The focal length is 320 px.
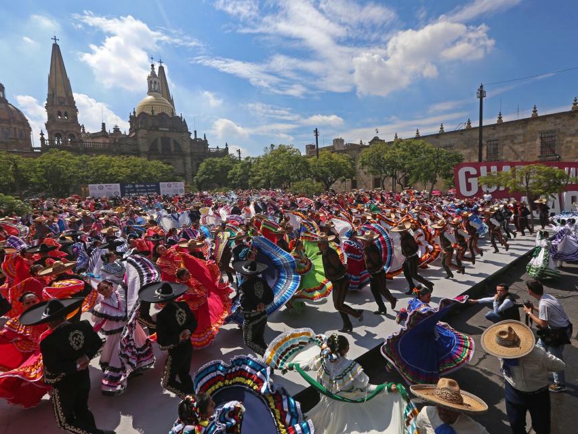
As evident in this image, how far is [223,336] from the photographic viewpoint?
18.1ft

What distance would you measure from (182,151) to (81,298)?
2796 inches

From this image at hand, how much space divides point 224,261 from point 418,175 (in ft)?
90.4

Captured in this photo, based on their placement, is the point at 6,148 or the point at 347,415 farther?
the point at 6,148

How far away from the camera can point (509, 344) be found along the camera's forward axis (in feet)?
9.64

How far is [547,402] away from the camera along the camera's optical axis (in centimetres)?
298

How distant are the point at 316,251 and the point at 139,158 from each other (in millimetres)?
57202

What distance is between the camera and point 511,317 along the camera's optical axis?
396 centimetres

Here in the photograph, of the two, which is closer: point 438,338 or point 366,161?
point 438,338

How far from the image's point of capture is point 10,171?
25.6 m

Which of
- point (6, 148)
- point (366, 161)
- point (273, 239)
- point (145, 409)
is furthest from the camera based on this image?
point (6, 148)

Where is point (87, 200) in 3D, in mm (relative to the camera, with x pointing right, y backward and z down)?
(-15744, -24489, -1293)

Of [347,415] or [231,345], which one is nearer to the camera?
[347,415]

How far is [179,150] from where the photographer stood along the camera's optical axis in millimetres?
69504

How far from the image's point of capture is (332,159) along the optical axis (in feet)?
125

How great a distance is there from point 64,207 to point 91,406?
57.9 ft

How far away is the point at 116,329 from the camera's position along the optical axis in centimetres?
420

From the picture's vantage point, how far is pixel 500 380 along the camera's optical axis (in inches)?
168

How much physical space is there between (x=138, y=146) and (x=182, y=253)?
222ft

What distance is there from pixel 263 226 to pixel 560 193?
15217 millimetres

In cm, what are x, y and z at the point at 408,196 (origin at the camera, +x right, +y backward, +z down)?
(875, -2312, -151)

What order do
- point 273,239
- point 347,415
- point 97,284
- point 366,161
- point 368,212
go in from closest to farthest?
point 347,415, point 97,284, point 273,239, point 368,212, point 366,161

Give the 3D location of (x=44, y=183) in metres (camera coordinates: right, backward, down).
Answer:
(-25.26, -32.40, -3.46)
